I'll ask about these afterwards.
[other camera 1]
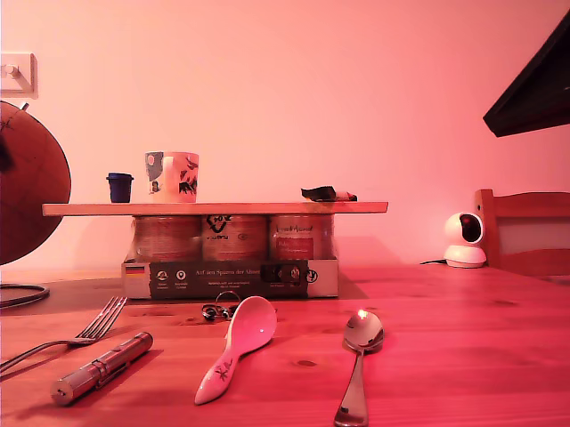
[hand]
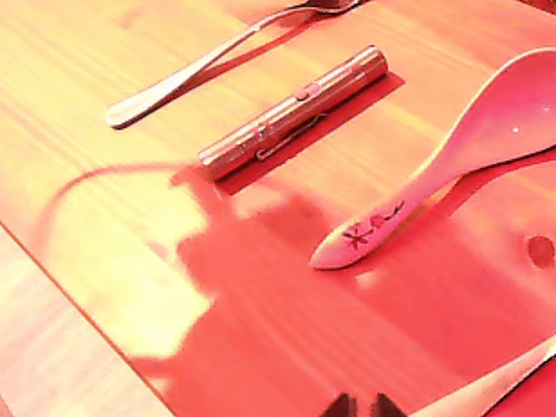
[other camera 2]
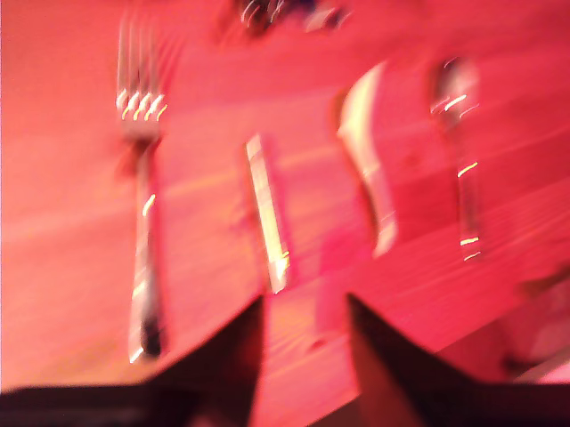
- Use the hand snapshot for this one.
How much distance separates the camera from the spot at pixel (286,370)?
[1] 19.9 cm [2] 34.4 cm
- 2
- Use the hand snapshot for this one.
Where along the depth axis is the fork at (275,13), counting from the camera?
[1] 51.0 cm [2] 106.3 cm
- 1
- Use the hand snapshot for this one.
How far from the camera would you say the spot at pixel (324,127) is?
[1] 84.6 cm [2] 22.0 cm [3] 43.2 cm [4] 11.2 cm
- 3
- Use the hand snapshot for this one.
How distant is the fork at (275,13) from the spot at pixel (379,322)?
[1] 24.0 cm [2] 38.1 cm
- 1
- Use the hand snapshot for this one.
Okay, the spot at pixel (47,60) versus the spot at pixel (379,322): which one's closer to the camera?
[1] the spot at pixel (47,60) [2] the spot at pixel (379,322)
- 2
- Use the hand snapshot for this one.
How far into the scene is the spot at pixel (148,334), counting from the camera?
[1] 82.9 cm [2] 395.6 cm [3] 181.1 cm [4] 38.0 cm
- 4
